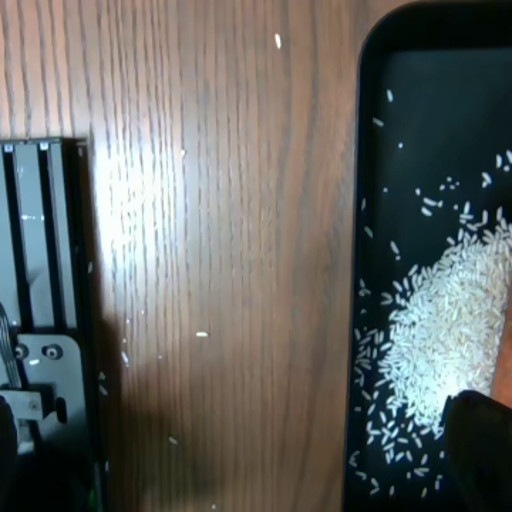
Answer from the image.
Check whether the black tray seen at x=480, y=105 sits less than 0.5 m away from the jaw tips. Yep
